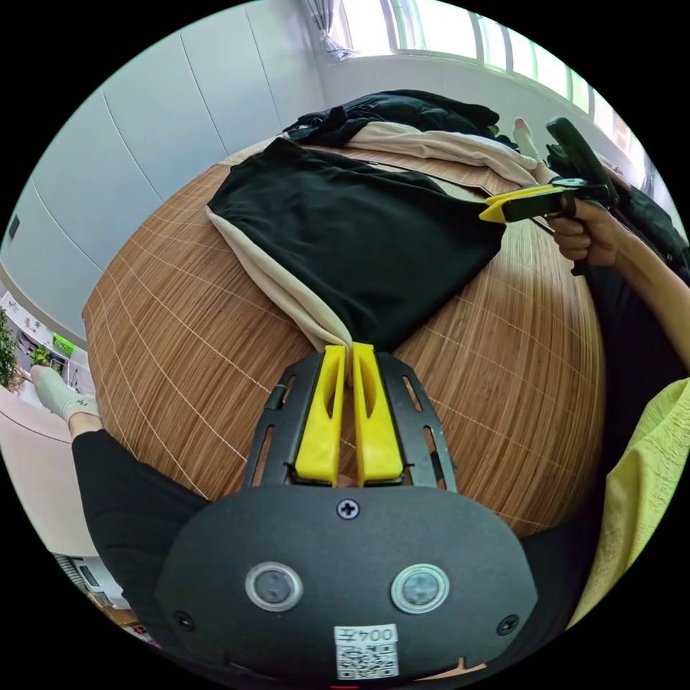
| the surface at [345, 221] camera range | 25.4 cm. |
| the surface at [414, 271] camera range | 22.2 cm. |
| the surface at [381, 453] camera range | 6.8 cm. |
| the surface at [484, 364] camera range | 18.4 cm. |
| the surface at [457, 269] camera range | 21.2 cm. |
